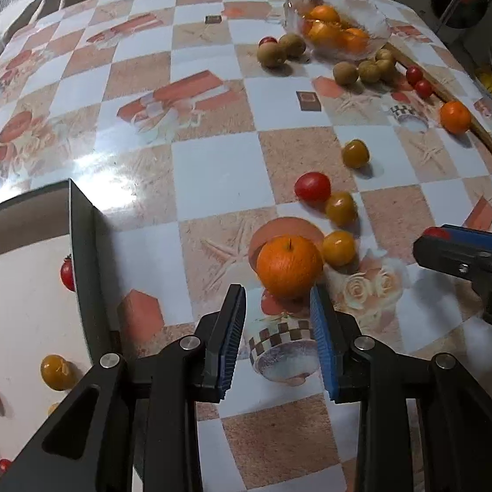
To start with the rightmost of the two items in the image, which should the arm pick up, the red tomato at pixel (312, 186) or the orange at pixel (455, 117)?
The orange

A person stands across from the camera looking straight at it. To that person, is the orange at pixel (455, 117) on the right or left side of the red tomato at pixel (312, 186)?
Left

